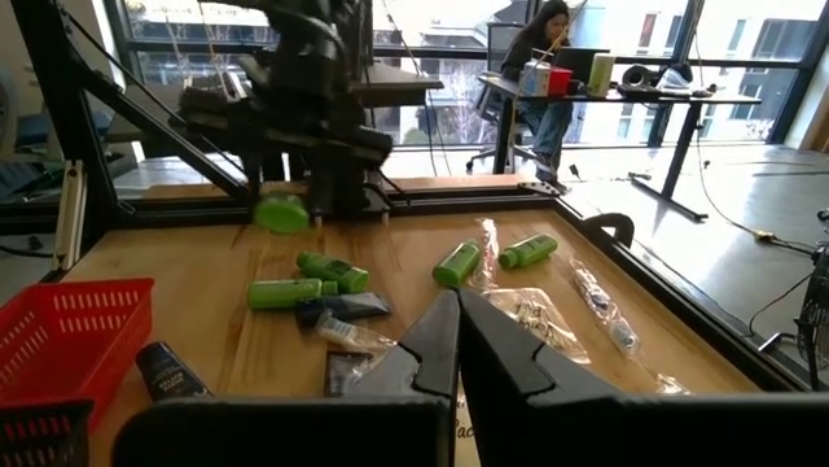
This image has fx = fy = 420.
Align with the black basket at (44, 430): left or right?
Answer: left
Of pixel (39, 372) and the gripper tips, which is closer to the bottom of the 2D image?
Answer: pixel (39, 372)
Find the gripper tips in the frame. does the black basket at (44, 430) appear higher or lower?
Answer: lower
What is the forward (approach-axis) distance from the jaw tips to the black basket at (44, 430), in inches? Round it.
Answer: 5
